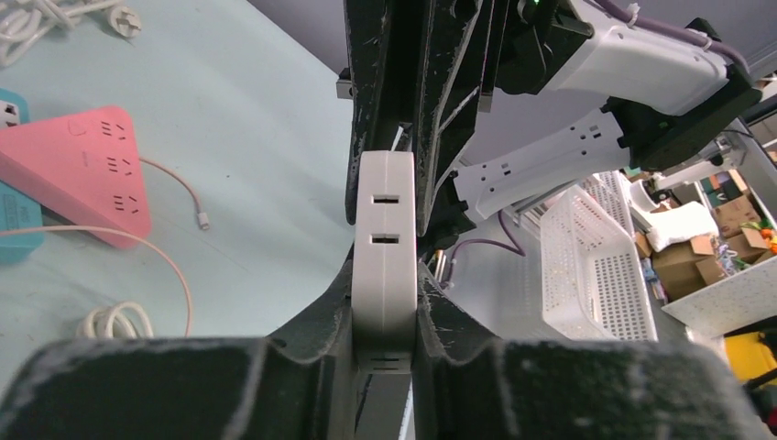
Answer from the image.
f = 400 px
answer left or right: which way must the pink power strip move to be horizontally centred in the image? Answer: Right
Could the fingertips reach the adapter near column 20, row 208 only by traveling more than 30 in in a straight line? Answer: No
